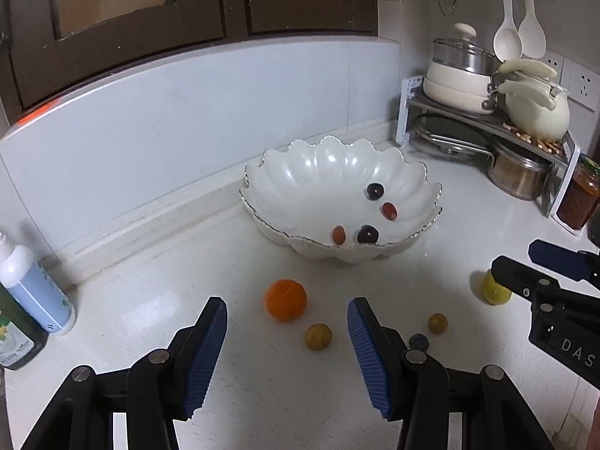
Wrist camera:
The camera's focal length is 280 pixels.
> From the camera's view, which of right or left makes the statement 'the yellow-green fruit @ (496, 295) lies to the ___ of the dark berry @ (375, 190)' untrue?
Left.
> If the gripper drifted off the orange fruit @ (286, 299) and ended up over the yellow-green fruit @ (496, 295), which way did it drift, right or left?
Right.
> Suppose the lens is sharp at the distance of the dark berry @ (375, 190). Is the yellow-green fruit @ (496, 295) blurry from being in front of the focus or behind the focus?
In front of the focus.
